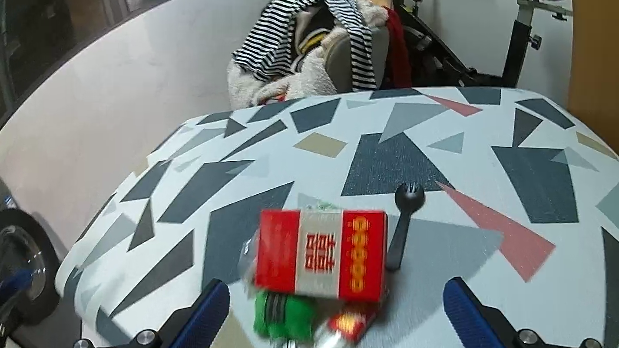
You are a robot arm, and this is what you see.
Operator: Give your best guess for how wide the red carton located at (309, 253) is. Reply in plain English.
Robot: roughly 5.5 centimetres
